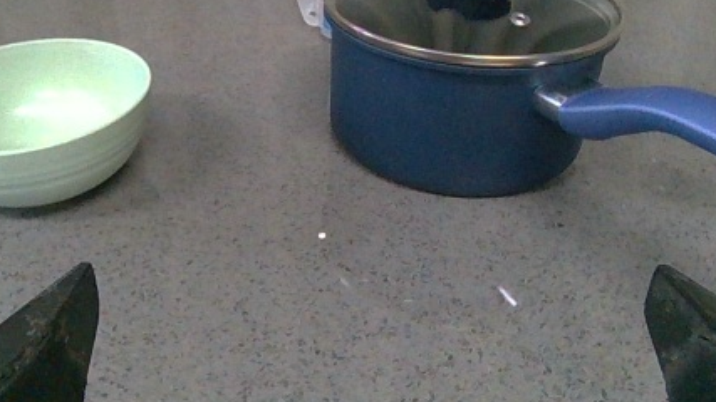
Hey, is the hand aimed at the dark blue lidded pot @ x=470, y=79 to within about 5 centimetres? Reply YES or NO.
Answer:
NO
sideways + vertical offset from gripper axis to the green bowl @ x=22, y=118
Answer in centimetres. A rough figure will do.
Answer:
It's 19 centimetres left and 14 centimetres down in the gripper's frame.
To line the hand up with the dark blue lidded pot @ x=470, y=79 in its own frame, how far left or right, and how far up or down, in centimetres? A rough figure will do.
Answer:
It's 7 centimetres right and 8 centimetres down.
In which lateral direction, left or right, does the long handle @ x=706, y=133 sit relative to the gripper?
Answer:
From what I can see, right.
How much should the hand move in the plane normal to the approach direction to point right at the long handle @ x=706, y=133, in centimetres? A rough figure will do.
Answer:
Shift 15 centimetres right and 6 centimetres down.
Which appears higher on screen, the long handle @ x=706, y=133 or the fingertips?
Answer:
In the photo, the long handle @ x=706, y=133 appears higher than the fingertips.
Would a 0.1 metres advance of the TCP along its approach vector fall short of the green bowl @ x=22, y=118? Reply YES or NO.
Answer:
YES
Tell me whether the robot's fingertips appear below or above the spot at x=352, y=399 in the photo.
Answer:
In the photo, the robot's fingertips are above the spot at x=352, y=399.
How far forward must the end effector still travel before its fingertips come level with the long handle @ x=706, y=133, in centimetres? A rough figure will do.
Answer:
15 centimetres forward.
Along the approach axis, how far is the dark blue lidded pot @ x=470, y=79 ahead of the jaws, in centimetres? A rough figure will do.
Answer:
The dark blue lidded pot @ x=470, y=79: 23 centimetres.
